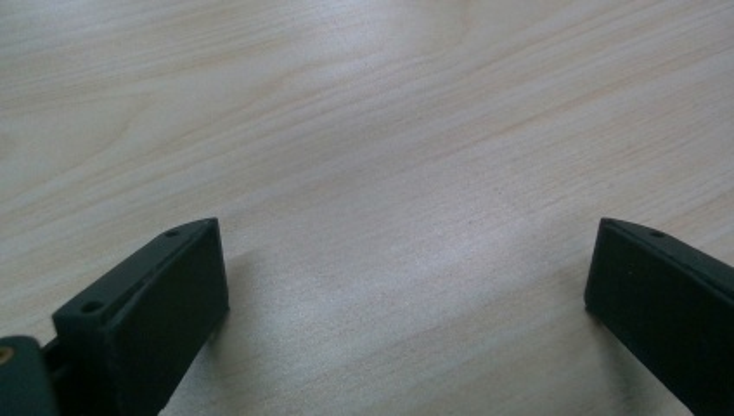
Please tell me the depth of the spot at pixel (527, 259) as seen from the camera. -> Around 10.8 centimetres.
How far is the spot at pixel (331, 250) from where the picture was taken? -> Around 10.9 centimetres.
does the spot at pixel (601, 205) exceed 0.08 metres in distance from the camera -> Yes.
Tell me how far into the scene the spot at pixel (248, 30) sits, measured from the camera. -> Around 14.9 centimetres.
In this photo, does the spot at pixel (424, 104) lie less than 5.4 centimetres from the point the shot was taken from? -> No.
